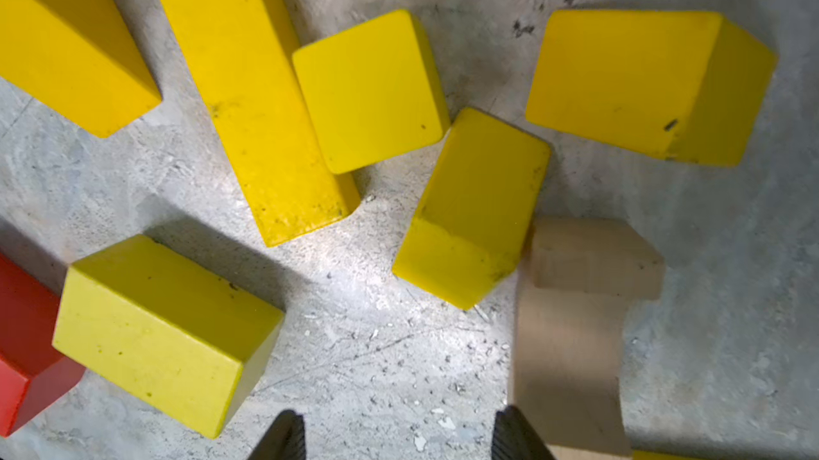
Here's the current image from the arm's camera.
Which way should the bare wooden block seen at [598, 265] slide to get farther from the centre of the photo, right or left? -> right
If a sheet slid horizontally across the camera's lens and covered the short yellow brick seen at [461, 249] before the bare wooden block seen at [598, 265], which side did it come in from, left or right? -> left
If the short yellow brick seen at [461, 249] were spun around to face directly toward the yellow block seen at [25, 11], which side of the picture would it be facing, left or right? -> left
